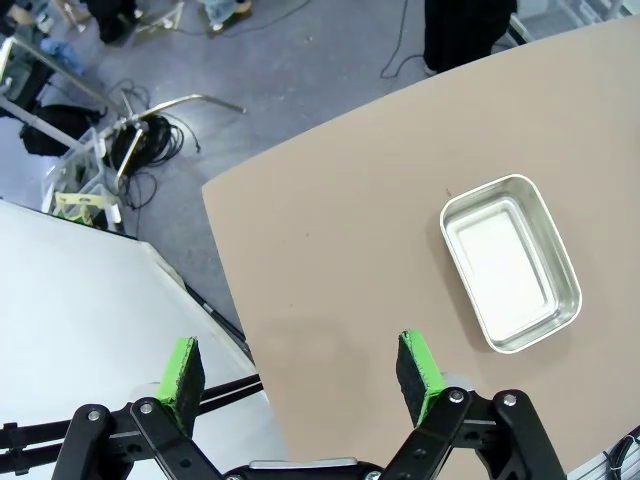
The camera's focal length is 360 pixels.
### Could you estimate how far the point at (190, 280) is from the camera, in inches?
The point at (190, 280) sits about 56.9 inches away.

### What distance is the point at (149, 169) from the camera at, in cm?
162.3 centimeters, roughly.

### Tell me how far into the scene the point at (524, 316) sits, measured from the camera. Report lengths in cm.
Depth: 38.7 centimeters.

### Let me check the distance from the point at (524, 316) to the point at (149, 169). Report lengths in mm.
Around 1707 millimeters.

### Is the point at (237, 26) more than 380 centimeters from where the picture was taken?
No.

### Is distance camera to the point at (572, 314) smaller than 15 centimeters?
No.

